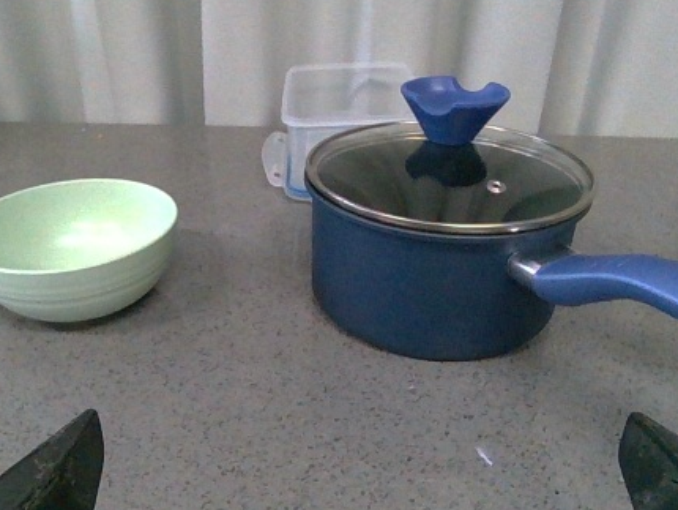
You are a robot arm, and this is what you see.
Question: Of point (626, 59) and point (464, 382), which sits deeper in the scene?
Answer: Point (626, 59) lies farther out.

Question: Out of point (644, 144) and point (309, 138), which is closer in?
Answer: Point (309, 138) sits closer.

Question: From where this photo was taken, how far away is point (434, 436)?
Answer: Close to 0.302 m.

